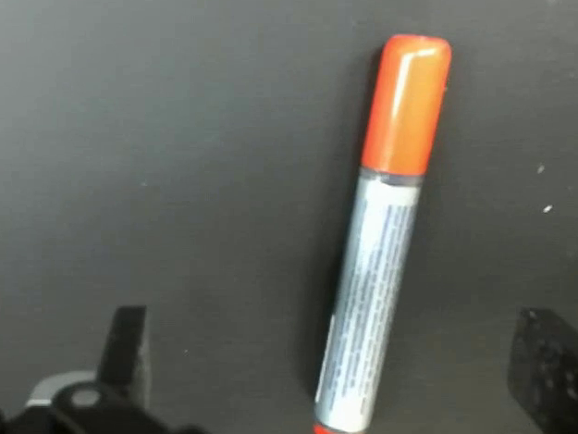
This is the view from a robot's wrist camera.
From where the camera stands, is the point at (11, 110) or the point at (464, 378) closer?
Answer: The point at (11, 110).
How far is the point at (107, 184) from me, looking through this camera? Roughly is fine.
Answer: 21cm.
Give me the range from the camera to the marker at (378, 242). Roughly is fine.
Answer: 20cm.
